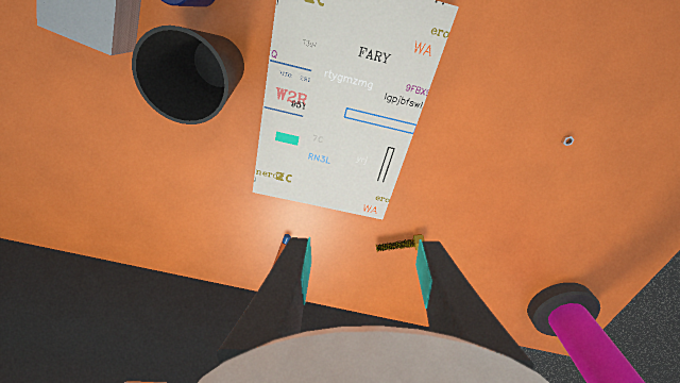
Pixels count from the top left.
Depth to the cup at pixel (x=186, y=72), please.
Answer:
Roughly 31.1 cm.
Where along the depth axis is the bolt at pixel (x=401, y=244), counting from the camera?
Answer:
Roughly 41.6 cm.
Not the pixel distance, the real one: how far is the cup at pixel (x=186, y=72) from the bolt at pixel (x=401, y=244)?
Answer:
Roughly 30.3 cm.
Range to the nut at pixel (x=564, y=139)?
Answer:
Roughly 35.6 cm.
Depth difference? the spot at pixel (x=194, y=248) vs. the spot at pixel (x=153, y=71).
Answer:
Roughly 17.1 cm.
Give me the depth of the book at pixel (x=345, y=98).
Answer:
Roughly 32.1 cm.
